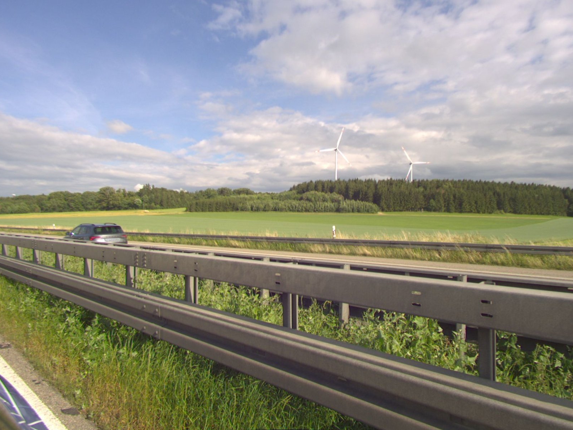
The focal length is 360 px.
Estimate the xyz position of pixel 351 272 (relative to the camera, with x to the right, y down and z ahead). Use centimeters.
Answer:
(214, 181, 1168)

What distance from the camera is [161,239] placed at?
1445 cm

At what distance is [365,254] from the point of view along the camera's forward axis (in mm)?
16897

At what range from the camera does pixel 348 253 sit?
57.8ft

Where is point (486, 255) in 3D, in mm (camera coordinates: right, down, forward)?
(7770, 1519, 13821)

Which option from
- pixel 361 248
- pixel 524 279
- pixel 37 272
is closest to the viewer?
pixel 37 272

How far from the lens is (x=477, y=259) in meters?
13.8

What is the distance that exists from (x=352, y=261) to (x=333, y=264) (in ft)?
4.00

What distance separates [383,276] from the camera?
35.0ft

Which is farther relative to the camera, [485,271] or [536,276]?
[485,271]

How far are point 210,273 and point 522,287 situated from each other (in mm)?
8916

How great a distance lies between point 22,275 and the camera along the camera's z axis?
20.2 feet

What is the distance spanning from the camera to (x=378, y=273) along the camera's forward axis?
11.4m

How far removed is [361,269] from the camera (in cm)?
1216

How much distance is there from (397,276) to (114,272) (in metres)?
7.51

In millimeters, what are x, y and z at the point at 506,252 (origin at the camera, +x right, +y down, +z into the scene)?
(8250, 1356, 13303)

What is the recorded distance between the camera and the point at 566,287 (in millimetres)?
8759

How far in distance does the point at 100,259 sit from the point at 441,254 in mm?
13686

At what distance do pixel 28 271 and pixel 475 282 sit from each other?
9841 mm

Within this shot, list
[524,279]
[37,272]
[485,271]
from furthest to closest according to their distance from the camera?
[485,271] > [524,279] > [37,272]

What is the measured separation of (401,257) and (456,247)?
225cm

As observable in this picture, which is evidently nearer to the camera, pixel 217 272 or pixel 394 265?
pixel 217 272

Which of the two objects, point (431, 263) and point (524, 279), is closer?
point (524, 279)
